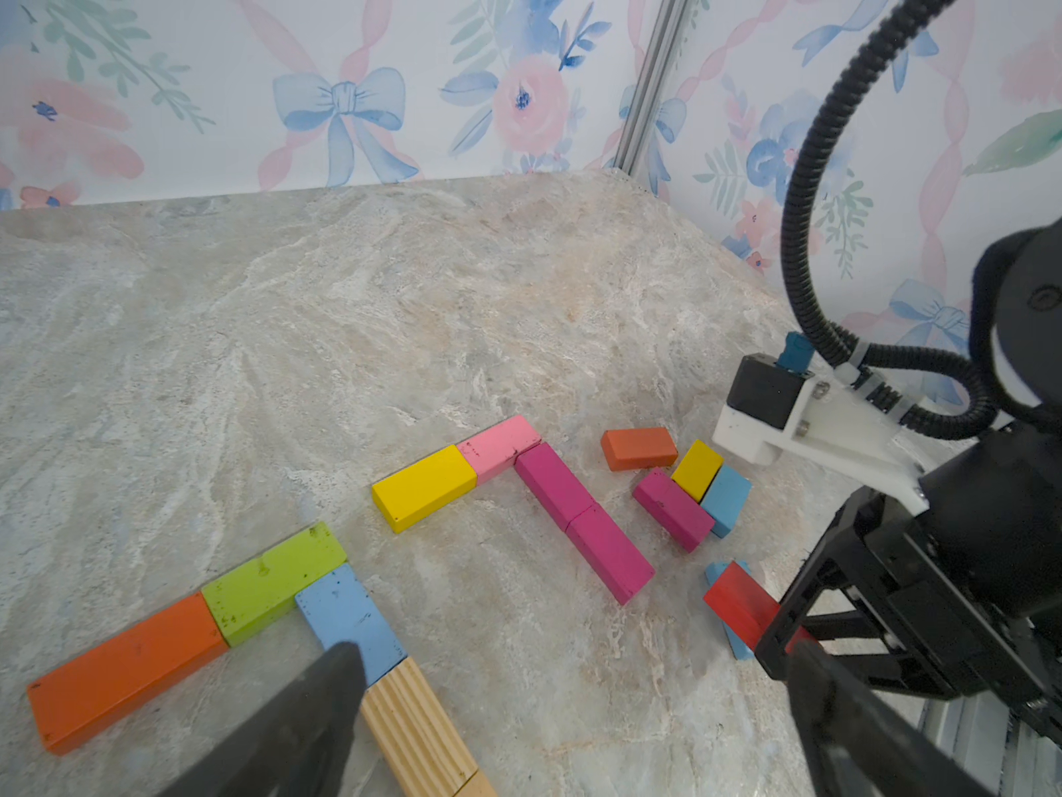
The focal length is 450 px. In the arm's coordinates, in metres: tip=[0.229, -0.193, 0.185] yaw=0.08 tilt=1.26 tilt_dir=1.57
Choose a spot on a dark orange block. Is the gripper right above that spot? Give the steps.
Dark orange block: pixel (640, 445)
Spot straight below the gripper: (485, 780)
Error right in the image ~ 0.092 m
Error up in the image ~ 0.198 m
Image right, in the arm's axes = (cos(yaw), sin(yaw)) = (cos(0.08), sin(0.08)) = (0.997, 0.080)
Image up, in the arm's axes = (-sin(yaw), cos(yaw)) = (-0.080, 0.997)
Move = error right * image right + error up * image up = 0.092 * (0.997, 0.080) + 0.198 * (-0.080, 0.997) = (0.076, 0.205) m
New position = tip + move = (0.229, -0.193) + (0.076, 0.205) = (0.305, 0.012) m
Distance to move = sqrt(0.076**2 + 0.205**2) = 0.219 m
Lined up (within 0.02 m)? 0.219 >= 0.02, so no
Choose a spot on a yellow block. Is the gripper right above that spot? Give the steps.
Yellow block: pixel (423, 486)
Spot straight below the gripper: (485, 780)
Error right in the image ~ -0.061 m
Error up in the image ~ 0.133 m
Image right, in the arm's axes = (cos(yaw), sin(yaw)) = (cos(0.08), sin(0.08)) = (0.997, 0.080)
Image up, in the arm's axes = (-sin(yaw), cos(yaw)) = (-0.080, 0.997)
Move = error right * image right + error up * image up = -0.061 * (0.997, 0.080) + 0.133 * (-0.080, 0.997) = (-0.071, 0.128) m
New position = tip + move = (0.229, -0.193) + (-0.071, 0.128) = (0.158, -0.065) m
Distance to move = sqrt((-0.071)**2 + 0.128**2) = 0.146 m
Lined up (within 0.02 m)? 0.146 >= 0.02, so no
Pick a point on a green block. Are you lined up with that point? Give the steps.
Green block: pixel (273, 584)
Spot straight below the gripper: (485, 780)
Error right in the image ~ -0.119 m
Error up in the image ~ 0.068 m
Image right, in the arm's axes = (cos(yaw), sin(yaw)) = (cos(0.08), sin(0.08)) = (0.997, 0.080)
Image up, in the arm's axes = (-sin(yaw), cos(yaw)) = (-0.080, 0.997)
Move = error right * image right + error up * image up = -0.119 * (0.997, 0.080) + 0.068 * (-0.080, 0.997) = (-0.124, 0.058) m
New position = tip + move = (0.229, -0.193) + (-0.124, 0.058) = (0.105, -0.135) m
Distance to move = sqrt((-0.124)**2 + 0.058**2) = 0.137 m
Lined up (within 0.02 m)? 0.137 >= 0.02, so no
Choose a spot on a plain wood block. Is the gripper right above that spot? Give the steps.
Plain wood block: pixel (417, 732)
Spot straight below the gripper: (485, 780)
Error right in the image ~ -0.035 m
Error up in the image ~ 0.013 m
Image right, in the arm's axes = (cos(yaw), sin(yaw)) = (cos(0.08), sin(0.08)) = (0.997, 0.080)
Image up, in the arm's axes = (-sin(yaw), cos(yaw)) = (-0.080, 0.997)
Move = error right * image right + error up * image up = -0.035 * (0.997, 0.080) + 0.013 * (-0.080, 0.997) = (-0.036, 0.010) m
New position = tip + move = (0.229, -0.193) + (-0.036, 0.010) = (0.193, -0.183) m
Distance to move = sqrt((-0.036)**2 + 0.010**2) = 0.037 m
Lined up (within 0.02 m)? 0.037 >= 0.02, so no
